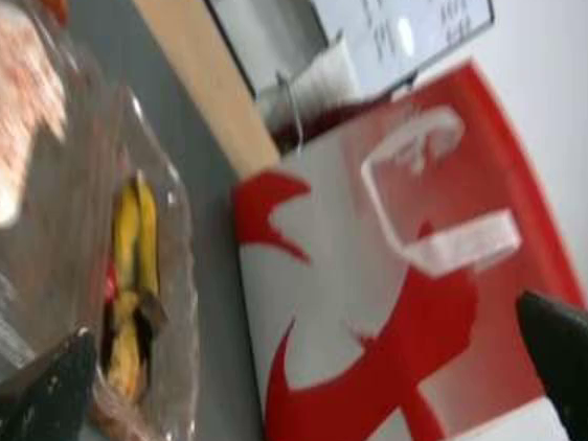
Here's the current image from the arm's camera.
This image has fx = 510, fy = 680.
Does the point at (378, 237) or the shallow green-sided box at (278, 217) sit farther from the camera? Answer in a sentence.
I can't tell, because I don't see any shallow green-sided box.
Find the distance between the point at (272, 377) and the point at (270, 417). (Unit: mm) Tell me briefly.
They're about 29 mm apart.
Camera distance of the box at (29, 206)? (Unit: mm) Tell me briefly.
The camera is 245 mm from the box at (29, 206).
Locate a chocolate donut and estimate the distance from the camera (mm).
This image doesn't seem to have a chocolate donut in it.
